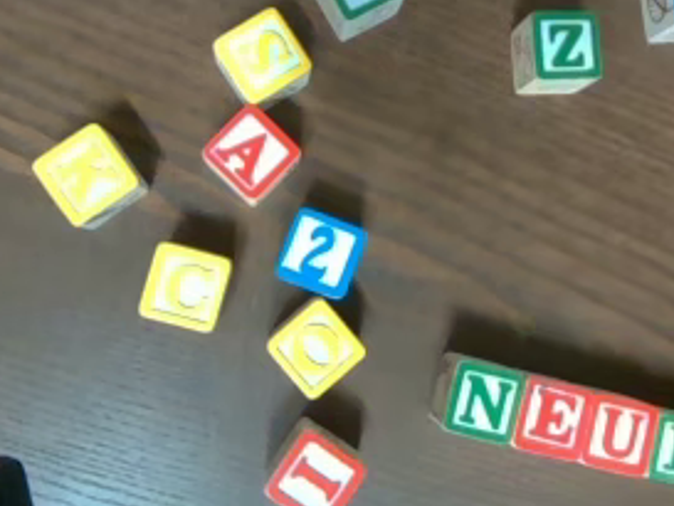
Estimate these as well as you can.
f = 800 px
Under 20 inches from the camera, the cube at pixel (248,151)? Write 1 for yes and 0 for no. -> 1
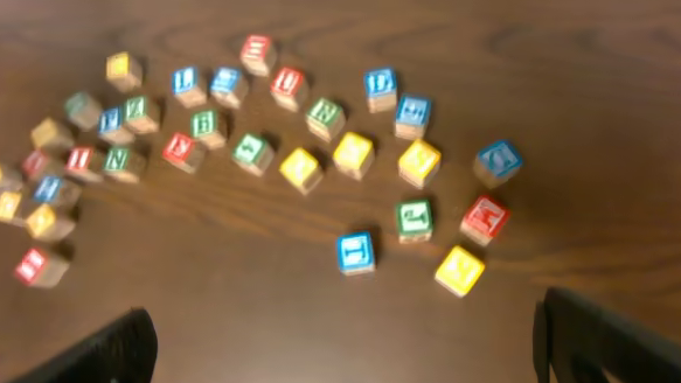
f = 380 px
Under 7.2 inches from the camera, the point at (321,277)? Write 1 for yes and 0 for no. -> 0
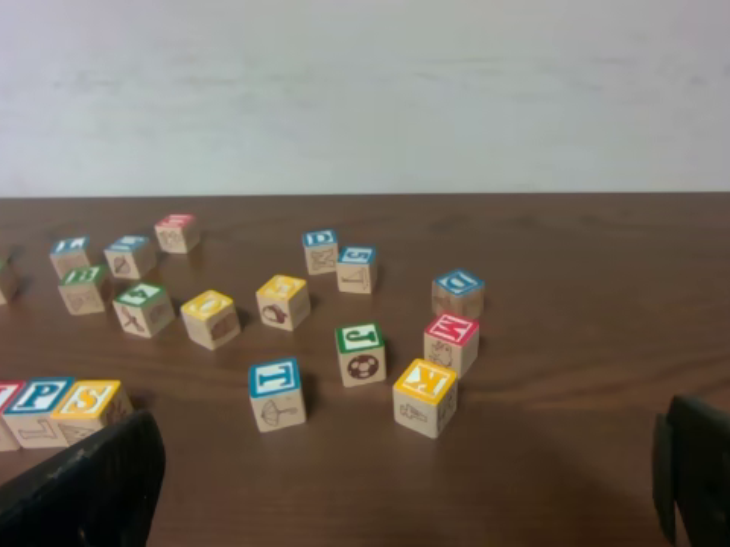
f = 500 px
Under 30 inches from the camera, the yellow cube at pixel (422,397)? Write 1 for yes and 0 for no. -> 1
